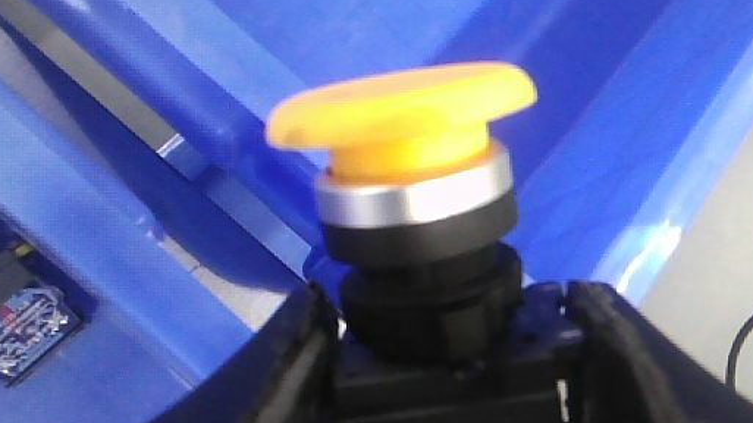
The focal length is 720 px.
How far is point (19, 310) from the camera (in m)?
0.261
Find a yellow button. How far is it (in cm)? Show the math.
Location: (405, 125)
Endpoints: (283, 147), (526, 106)
Size in the image = √((526 - 283)² + (147 - 106)²) = 246 px
Physical size ≈ 3.7 cm
Distance = focal length · physical size / size in the image = 720 · 3.7 / 246 = 10.8 cm
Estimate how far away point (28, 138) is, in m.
0.162
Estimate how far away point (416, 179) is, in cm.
10.3
